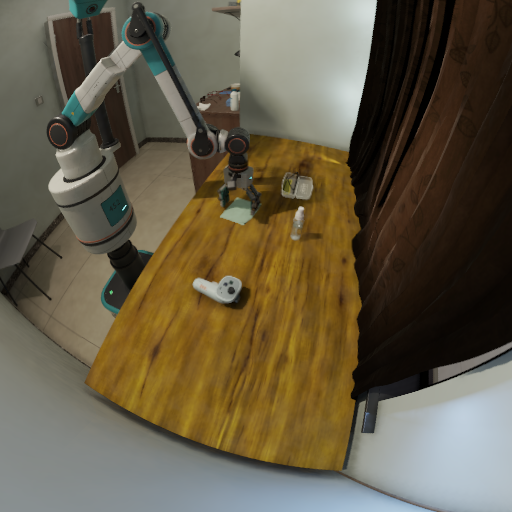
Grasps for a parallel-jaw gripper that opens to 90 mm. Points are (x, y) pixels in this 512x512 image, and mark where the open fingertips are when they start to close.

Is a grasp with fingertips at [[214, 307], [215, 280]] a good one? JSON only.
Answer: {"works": true}

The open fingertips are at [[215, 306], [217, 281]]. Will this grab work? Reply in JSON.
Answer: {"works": true}

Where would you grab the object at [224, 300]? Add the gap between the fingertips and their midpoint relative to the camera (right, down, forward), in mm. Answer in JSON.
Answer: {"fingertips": [[215, 307], [218, 280]], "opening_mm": 82, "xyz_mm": [-104, 99, 613]}

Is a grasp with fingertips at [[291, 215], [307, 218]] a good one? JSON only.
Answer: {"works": true}

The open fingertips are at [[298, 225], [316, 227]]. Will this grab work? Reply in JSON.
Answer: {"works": false, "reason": "misses"}

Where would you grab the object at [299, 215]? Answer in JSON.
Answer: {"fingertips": [[290, 216], [308, 217]]}

